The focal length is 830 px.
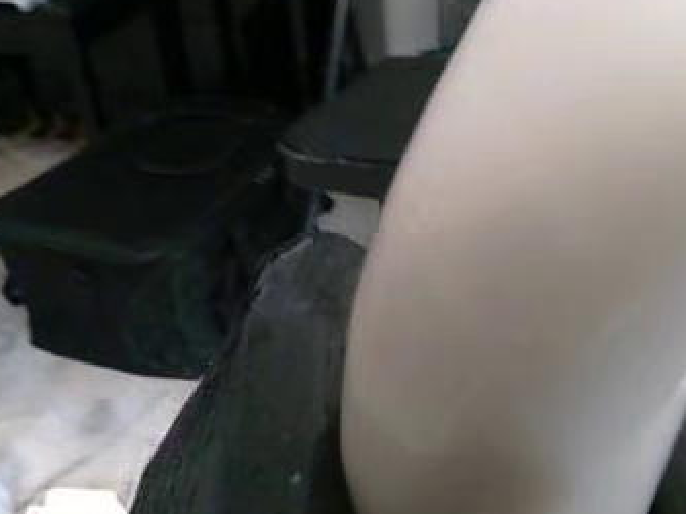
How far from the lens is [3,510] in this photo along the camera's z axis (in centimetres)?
105.4

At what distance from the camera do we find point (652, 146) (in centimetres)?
5.4

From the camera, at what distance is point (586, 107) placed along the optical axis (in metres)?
0.06

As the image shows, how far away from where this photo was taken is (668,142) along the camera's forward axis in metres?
0.05

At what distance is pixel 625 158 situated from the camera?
2.15 inches

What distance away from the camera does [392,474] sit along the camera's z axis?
0.06m

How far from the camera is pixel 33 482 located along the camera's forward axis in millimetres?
1096

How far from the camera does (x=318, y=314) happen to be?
68 mm

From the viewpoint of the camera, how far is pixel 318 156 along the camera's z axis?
0.93 metres
